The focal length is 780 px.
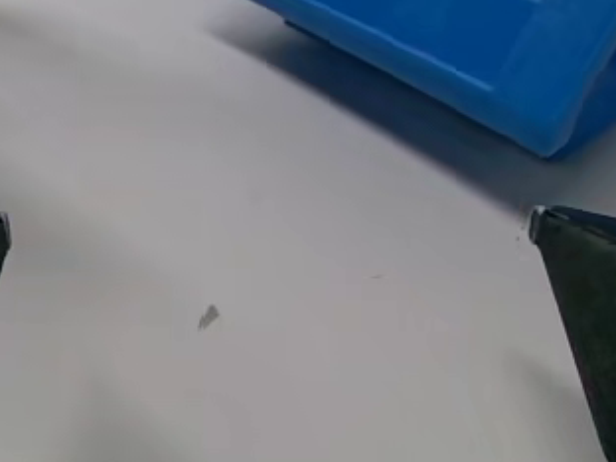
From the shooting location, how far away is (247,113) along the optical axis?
211 millimetres

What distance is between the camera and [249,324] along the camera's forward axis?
6.28 inches

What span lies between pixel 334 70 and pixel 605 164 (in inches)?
2.98

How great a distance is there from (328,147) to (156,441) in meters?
0.091

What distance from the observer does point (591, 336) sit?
0.096 metres

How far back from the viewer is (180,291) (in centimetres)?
16.5

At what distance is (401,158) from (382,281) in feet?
0.133

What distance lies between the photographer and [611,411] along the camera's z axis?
9.1cm

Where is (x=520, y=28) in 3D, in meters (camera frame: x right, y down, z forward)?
(0.042, -0.040, 0.159)

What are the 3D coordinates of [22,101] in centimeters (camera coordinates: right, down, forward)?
(-8.2, -3.7, 21.6)

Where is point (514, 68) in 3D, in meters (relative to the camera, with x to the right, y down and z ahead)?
(0.041, -0.032, 0.159)

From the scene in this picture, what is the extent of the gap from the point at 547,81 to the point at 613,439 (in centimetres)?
8.3

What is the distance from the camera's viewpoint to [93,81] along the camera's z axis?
0.728 ft

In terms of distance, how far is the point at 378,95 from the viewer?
8.46 inches

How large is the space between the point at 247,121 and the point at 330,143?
0.024 m

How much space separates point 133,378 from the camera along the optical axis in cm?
14.9

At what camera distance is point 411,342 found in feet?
0.512
